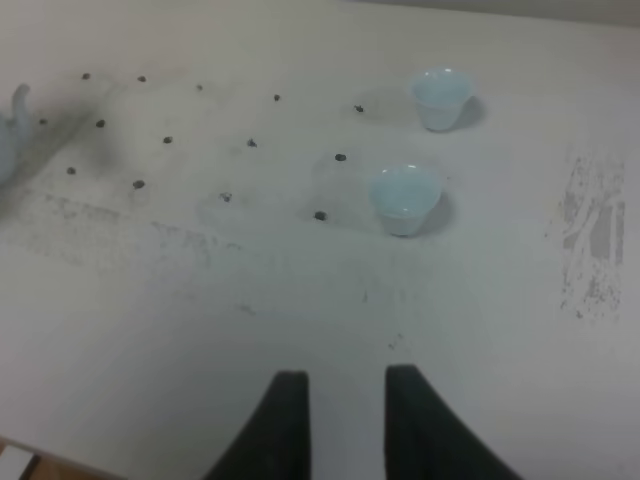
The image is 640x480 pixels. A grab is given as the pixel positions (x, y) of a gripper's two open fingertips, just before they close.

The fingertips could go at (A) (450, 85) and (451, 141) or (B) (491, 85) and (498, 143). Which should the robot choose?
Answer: A

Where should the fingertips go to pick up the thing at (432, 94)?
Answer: [[394, 108], [481, 115]]

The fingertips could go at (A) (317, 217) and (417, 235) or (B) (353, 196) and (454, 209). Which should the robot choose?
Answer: B

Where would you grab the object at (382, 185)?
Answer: [[352, 208], [451, 216]]

